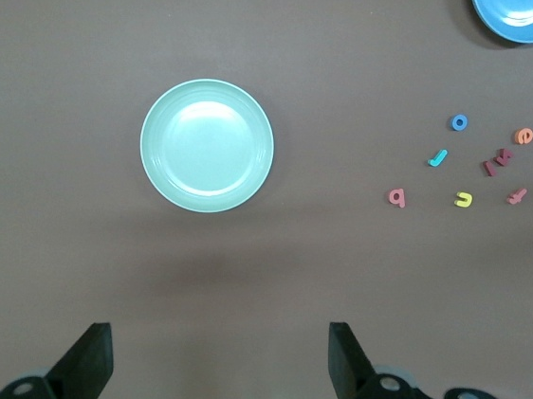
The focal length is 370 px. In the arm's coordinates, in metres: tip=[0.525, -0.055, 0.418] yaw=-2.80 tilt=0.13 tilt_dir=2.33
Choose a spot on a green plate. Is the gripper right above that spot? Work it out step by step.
Green plate: at (207, 137)
Where the gripper would land: (224, 177)
Error right in the image ≈ -0.025 m
Error up in the image ≈ 0.062 m
Image right, in the arm's axes = (cos(yaw), sin(yaw)) = (cos(-2.80), sin(-2.80)) = (-0.942, -0.335)
Image up, in the arm's axes = (-sin(yaw), cos(yaw)) = (0.335, -0.942)
Move = error right × image right + error up × image up = -0.025 × (-0.942, -0.335) + 0.062 × (0.335, -0.942) = (0.044, -0.050) m
Goal = tip + move = (0.525, -0.055) + (0.044, -0.050) = (0.569, -0.105) m
Length of the move = √(0.044² + (-0.050)²) = 0.067 m
Lined up (within 0.02 m)? 0.067 ≥ 0.02, so no
